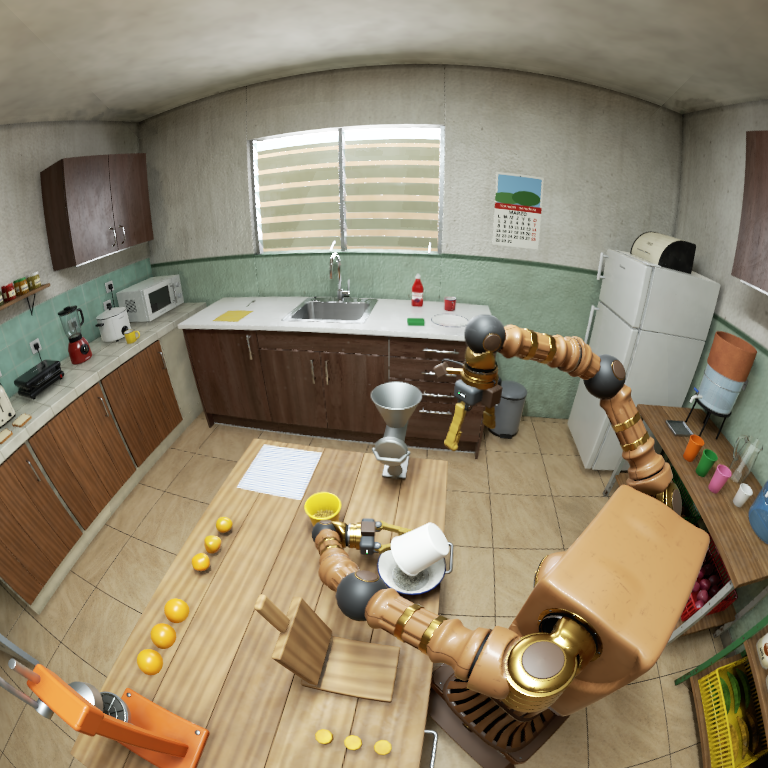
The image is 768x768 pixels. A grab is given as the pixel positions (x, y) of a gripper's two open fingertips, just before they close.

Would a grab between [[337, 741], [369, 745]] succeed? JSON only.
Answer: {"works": true}

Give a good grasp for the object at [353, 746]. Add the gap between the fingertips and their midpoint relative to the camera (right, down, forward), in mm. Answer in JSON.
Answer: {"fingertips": [[344, 752], [361, 734]], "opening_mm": 55, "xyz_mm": [-62, 727, 472]}

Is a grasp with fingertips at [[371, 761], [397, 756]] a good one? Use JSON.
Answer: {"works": false, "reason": "slips"}

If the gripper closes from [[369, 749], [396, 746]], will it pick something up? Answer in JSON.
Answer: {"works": true}

